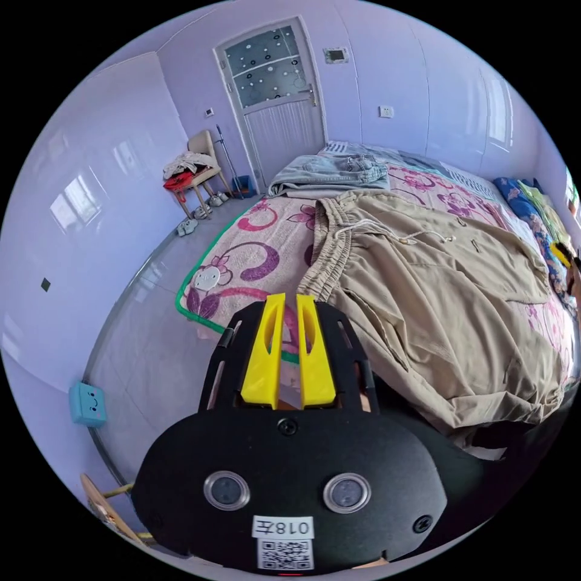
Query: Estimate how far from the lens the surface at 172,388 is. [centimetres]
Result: 93.9 cm
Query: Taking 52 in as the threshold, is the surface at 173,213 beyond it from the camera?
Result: Yes
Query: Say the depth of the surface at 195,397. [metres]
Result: 0.906 m
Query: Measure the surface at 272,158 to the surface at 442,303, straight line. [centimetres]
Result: 232.6 cm
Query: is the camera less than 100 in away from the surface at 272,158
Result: Yes
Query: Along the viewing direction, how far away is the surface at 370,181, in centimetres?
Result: 50.9 cm
